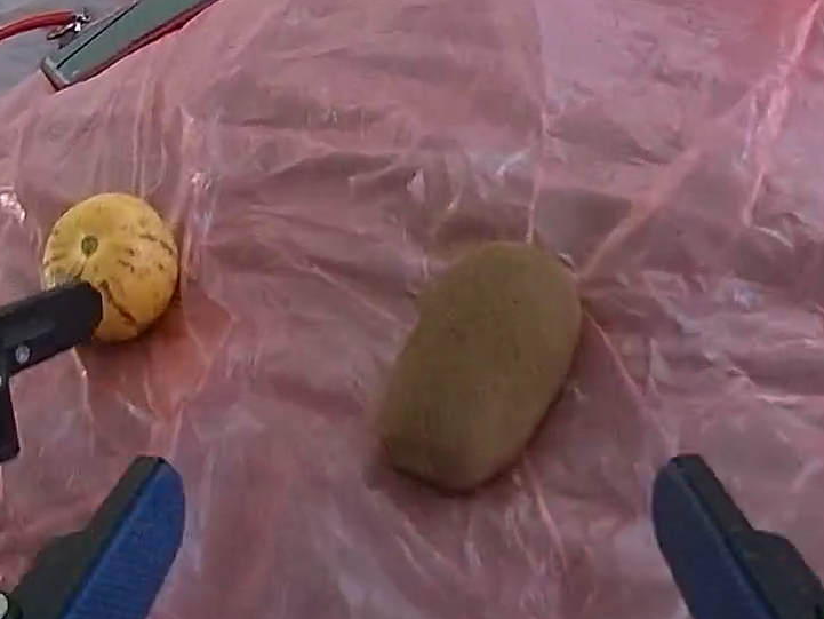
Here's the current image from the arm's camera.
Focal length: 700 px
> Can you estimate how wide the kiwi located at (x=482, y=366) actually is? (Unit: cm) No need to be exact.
4 cm.
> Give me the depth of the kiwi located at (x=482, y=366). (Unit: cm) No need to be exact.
18 cm.
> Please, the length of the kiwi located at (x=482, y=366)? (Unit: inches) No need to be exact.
3 in.
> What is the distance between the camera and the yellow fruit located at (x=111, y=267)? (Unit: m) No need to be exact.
0.23 m.
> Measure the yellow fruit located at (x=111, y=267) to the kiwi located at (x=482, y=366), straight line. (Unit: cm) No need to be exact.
14 cm.
